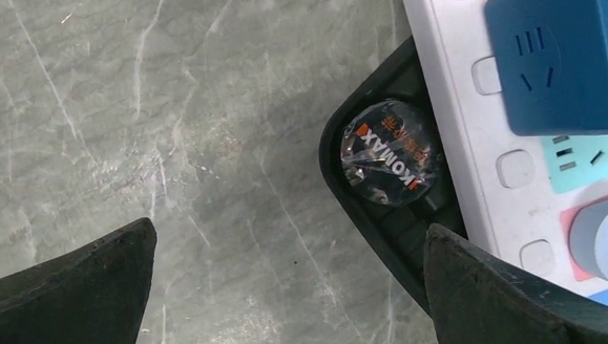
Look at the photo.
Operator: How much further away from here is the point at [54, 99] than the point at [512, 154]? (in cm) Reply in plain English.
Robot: Along the optical axis, the point at [54, 99] lies beyond the point at [512, 154] by 4.5 cm.
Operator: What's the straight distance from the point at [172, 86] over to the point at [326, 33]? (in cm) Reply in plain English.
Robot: The point at [172, 86] and the point at [326, 33] are 8.8 cm apart.
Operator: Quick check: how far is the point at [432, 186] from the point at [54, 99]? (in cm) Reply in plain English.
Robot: The actual distance between the point at [432, 186] and the point at [54, 99] is close to 20.4 cm.
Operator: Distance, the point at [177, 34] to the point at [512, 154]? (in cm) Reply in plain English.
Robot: The Euclidean distance from the point at [177, 34] to the point at [512, 154] measures 17.7 cm.
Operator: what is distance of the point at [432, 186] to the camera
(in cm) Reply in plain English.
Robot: The point at [432, 186] has a depth from the camera of 23.6 cm.
